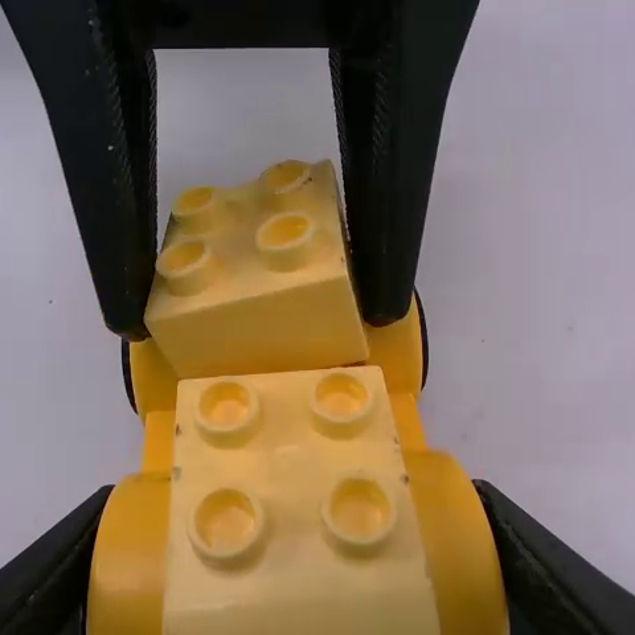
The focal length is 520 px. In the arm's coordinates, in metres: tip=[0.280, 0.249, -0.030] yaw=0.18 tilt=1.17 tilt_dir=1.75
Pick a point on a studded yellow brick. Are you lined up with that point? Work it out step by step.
Studded yellow brick: pixel (262, 299)
Where the gripper would land if lowered vertically: (293, 513)
Offset right in the image ≈ -0.004 m
Offset up in the image ≈ 0.023 m
Image right, in the arm's axes = (cos(yaw), sin(yaw)) = (cos(0.18), sin(0.18)) = (0.984, 0.179)
Image up, in the arm's axes = (-sin(yaw), cos(yaw)) = (-0.179, 0.984)
Move = offset right × image right + offset up × image up = -0.004 × (0.984, 0.179) + 0.023 × (-0.179, 0.984) = (-0.008, 0.022) m
Target = tip + move = (0.280, 0.249) + (-0.008, 0.022) = (0.272, 0.271) m
Distance to move = √((-0.008)² + 0.022²) = 0.023 m
Lined up (within 0.02 m)? 0.023 ≥ 0.02, so no
